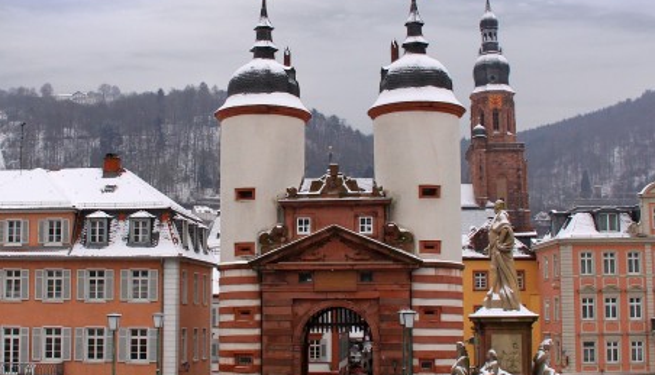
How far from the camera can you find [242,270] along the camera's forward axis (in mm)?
50152

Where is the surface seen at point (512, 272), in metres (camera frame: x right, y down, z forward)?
(4.71, 2.18, 29.94)

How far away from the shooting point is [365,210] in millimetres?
50693

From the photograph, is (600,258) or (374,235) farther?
(600,258)

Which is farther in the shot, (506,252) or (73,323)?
(73,323)

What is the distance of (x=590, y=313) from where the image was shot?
6563 centimetres

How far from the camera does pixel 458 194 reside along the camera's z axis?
52.3 m

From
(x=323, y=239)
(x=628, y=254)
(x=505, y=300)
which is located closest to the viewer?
(x=505, y=300)

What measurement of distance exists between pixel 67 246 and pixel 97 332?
13.4ft

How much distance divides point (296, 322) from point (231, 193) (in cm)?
678

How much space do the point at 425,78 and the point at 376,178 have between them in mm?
5014

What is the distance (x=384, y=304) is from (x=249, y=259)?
6.11 metres

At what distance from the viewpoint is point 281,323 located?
160ft

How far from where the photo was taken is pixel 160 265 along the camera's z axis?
50955 mm

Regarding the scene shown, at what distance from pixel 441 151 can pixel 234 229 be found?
9800 millimetres

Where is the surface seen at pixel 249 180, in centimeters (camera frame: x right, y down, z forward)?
(-344, -32, 5155)

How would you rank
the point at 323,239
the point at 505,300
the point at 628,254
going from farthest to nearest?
1. the point at 628,254
2. the point at 323,239
3. the point at 505,300

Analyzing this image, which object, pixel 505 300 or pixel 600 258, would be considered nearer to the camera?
pixel 505 300

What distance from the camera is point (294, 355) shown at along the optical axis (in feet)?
160

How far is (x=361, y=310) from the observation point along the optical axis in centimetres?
4857

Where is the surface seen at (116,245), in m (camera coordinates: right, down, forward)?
(-9.37, 2.58, 51.36)

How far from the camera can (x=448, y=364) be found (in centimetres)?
4875

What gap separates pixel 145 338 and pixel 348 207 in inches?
415
